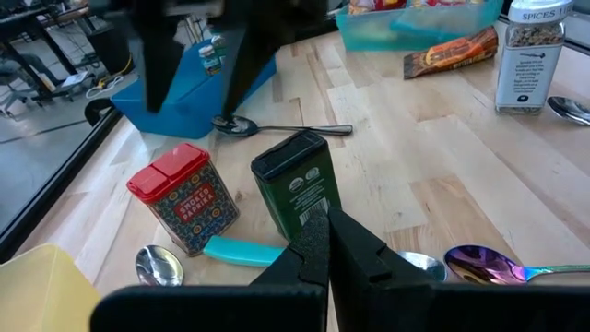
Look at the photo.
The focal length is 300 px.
Before grasping, the arm should get the purple iridescent bowl near (480, 264) into the image centre. Should the camera yaw left or right?
right

Would turning the camera left swing it away from or toward the purple iridescent bowl near (480, 264)?
away from

Taking min over x of the image's centre point and the red spice tin near (184, 197), which would be picked, the centre or the object?
the object

